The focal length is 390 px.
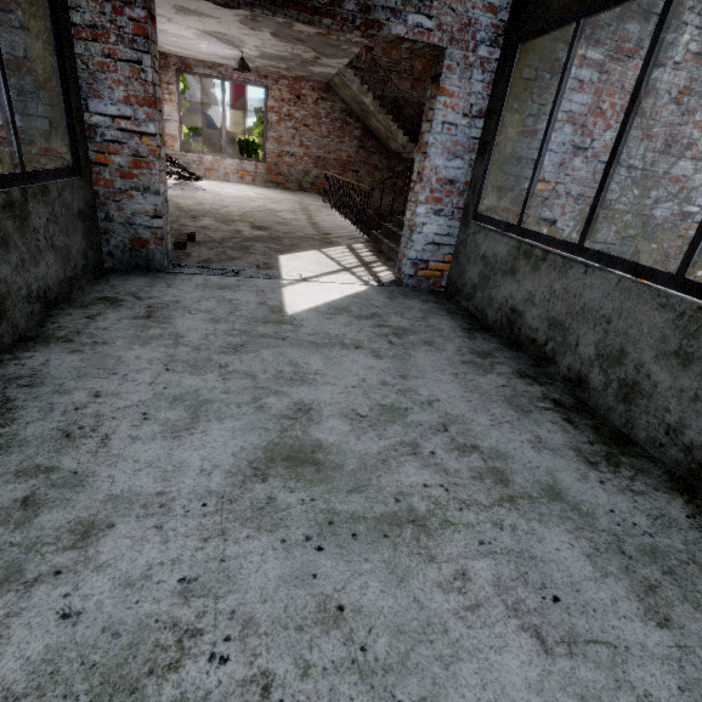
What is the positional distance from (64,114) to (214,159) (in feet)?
34.8

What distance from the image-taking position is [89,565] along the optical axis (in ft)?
4.00

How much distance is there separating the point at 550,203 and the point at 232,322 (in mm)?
3629

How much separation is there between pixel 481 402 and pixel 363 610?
1438 millimetres

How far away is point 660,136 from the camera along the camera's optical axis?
160 inches

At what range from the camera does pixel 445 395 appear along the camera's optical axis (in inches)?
92.5

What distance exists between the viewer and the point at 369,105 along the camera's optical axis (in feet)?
33.7

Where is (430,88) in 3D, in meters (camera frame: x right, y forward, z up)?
(0.77, 3.64, 2.53)

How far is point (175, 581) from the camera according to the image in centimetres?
120

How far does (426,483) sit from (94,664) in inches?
47.0

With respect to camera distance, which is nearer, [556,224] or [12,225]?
[12,225]

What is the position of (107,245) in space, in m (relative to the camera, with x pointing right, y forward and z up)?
(-2.19, 3.54, 0.95)

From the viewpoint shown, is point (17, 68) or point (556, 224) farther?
point (556, 224)

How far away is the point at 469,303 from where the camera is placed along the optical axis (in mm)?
3886

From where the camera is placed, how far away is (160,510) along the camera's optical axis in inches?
55.7

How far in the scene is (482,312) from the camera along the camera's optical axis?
3.65m

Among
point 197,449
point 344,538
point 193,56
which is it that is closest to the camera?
point 344,538

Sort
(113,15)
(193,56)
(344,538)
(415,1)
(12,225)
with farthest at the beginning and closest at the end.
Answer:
(193,56)
(415,1)
(113,15)
(12,225)
(344,538)

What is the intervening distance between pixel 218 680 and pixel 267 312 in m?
2.46

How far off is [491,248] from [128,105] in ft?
10.7

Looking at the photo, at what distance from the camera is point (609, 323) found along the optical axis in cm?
232

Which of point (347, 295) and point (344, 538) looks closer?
point (344, 538)

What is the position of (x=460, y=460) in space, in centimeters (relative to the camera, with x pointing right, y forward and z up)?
(52, 184, -52)
